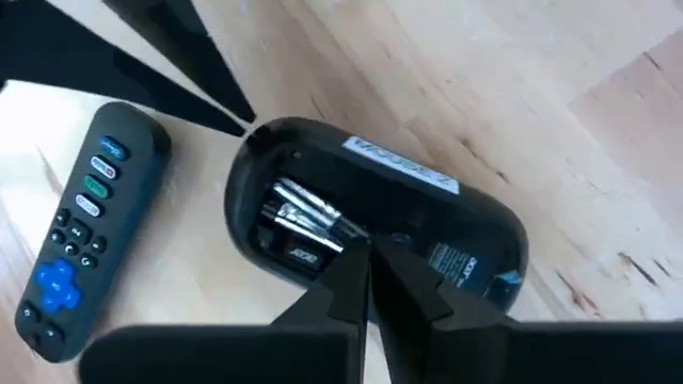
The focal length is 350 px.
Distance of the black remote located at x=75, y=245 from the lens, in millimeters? 163
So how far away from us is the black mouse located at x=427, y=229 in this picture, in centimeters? 11
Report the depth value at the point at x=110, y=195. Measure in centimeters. 16
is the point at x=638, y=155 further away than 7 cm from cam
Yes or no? Yes.
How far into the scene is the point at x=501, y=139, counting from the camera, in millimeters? 130
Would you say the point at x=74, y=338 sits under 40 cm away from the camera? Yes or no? Yes.
